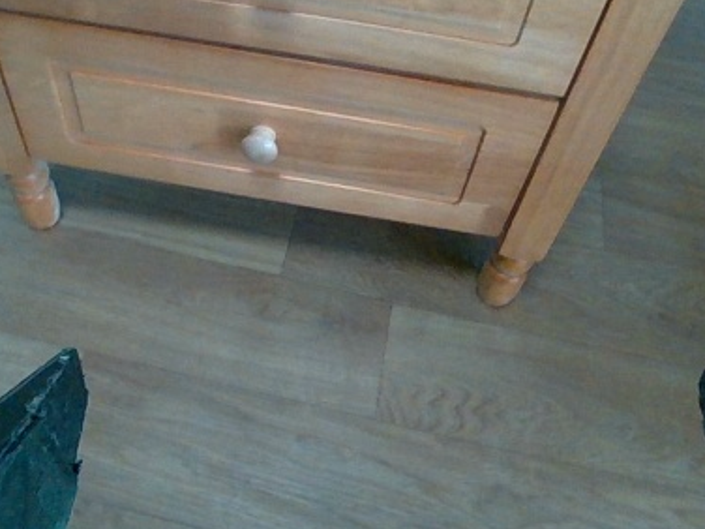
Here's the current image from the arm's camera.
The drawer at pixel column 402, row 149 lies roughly 41.9 centimetres from the fingertips.
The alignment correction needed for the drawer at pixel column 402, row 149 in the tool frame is 4.8 centimetres right and 15.7 centimetres down.
